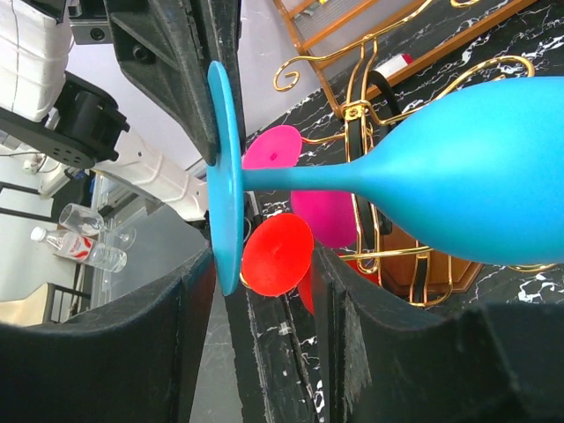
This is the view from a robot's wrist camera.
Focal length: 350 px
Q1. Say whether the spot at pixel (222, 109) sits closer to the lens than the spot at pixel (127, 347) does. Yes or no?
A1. No.

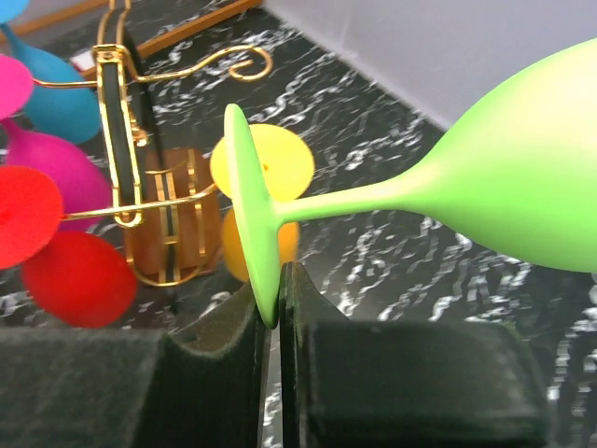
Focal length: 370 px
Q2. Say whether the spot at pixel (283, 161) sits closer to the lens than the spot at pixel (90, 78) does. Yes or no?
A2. Yes.

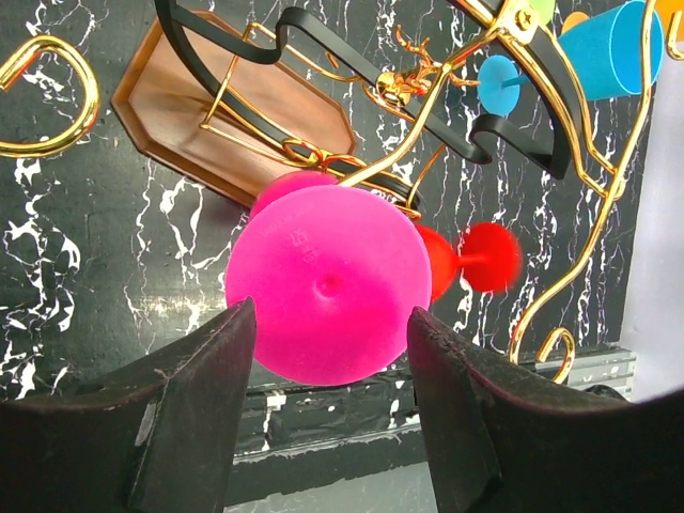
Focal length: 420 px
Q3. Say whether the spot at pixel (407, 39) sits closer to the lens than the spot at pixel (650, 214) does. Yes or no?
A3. Yes.

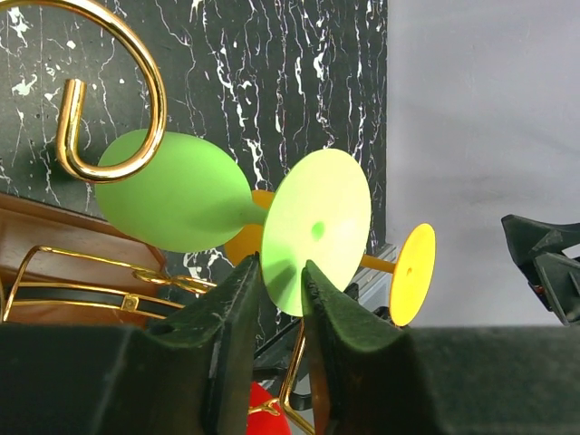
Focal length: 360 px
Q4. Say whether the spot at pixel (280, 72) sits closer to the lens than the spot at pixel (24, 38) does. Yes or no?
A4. No.

